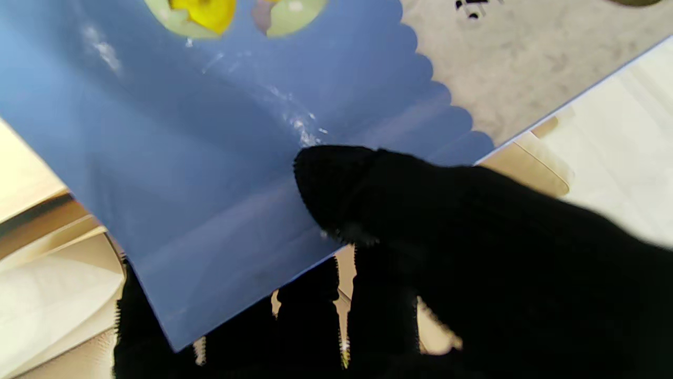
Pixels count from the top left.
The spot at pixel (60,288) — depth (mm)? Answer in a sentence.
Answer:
Seen from the camera, the spot at pixel (60,288) lies at a depth of 420 millimeters.
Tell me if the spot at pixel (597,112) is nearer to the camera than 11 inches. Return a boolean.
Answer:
False
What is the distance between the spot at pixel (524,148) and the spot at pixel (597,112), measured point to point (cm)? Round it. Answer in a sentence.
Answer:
Going straight from the spot at pixel (524,148) to the spot at pixel (597,112) covers 18 centimeters.
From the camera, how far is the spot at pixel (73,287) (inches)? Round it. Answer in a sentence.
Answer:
The spot at pixel (73,287) is at a depth of 17 inches.
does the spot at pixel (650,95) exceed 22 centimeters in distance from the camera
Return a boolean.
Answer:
True
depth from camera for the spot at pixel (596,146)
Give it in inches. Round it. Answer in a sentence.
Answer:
In this image, the depth of the spot at pixel (596,146) is roughly 20 inches.
